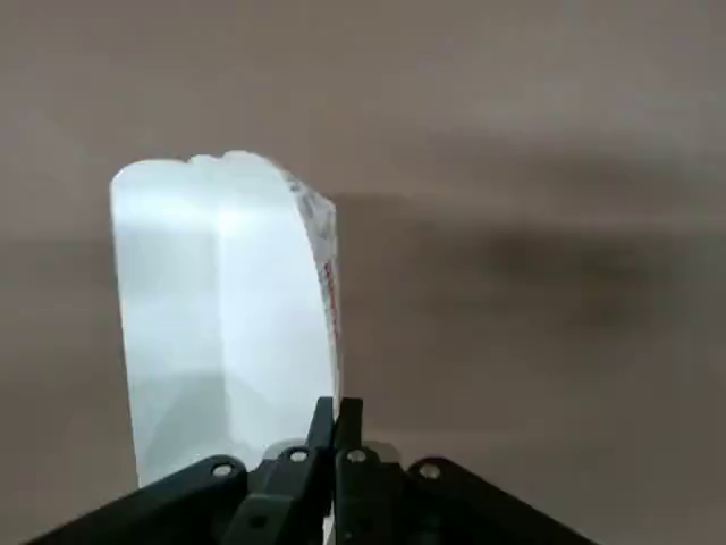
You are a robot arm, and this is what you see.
(1) Please report the distance between the lens and the point at (x=680, y=165). I need it in mm. Roughly is fine. Digits only.
Solution: 260
(2) At what distance from the camera does the point at (x=635, y=244) appear? I need it in mm. Roughly is fine. Digits only.
Solution: 268
(3) How distant is the point at (x=391, y=178) from the point at (x=680, y=165)? I need it in mm. Roughly is fine. Digits only.
Solution: 173
